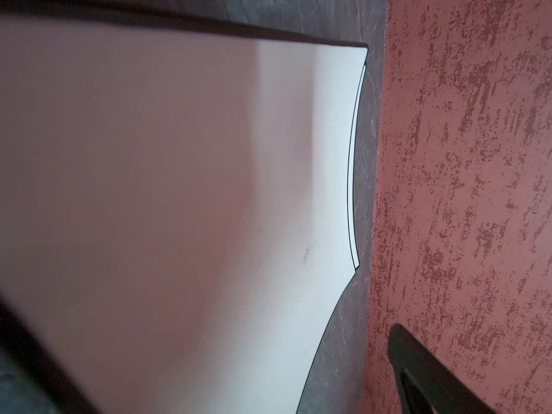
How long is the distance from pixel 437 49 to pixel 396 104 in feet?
0.252

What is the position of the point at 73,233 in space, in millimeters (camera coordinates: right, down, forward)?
(-69, 9, 84)

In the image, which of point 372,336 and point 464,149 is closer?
point 464,149

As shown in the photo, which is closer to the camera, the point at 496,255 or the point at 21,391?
the point at 21,391

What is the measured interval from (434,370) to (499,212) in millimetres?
380

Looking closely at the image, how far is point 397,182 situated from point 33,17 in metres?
0.432

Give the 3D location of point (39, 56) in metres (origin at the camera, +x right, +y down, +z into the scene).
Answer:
(-0.068, -0.040, 0.071)

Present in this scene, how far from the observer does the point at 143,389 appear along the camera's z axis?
6.9cm

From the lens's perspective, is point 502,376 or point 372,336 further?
point 372,336

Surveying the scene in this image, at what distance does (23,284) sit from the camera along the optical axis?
3.02 inches

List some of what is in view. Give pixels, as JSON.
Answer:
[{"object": "top plate", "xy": [175, 179]}]

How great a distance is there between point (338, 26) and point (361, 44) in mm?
62

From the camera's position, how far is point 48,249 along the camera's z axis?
8.0cm

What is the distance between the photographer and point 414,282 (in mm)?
448

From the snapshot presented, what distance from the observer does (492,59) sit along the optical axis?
0.270m

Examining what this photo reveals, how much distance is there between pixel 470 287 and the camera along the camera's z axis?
385 millimetres

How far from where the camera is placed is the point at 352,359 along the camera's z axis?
1.575 feet

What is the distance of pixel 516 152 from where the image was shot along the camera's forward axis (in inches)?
11.28
